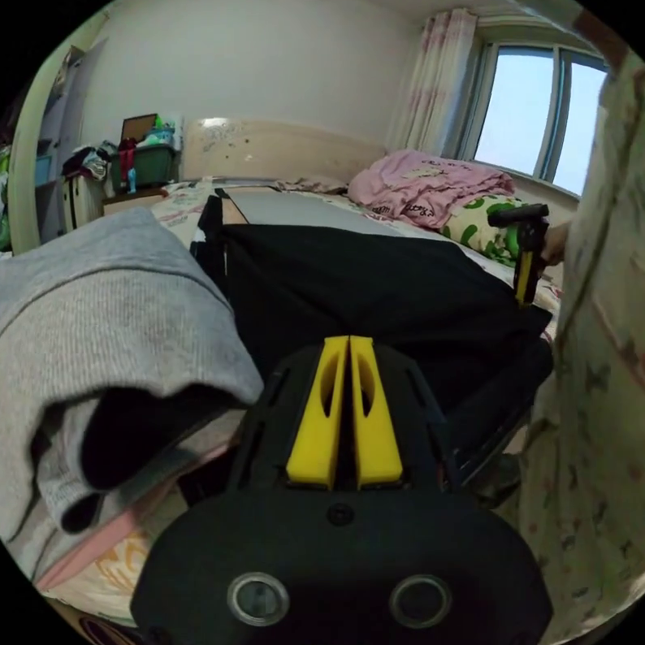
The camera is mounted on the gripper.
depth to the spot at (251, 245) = 0.4 metres
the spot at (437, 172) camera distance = 1.5 metres
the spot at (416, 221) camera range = 1.5 metres
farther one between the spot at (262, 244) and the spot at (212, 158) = The spot at (212, 158)
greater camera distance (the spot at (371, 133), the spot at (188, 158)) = The spot at (371, 133)
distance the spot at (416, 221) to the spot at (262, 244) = 1.4 metres
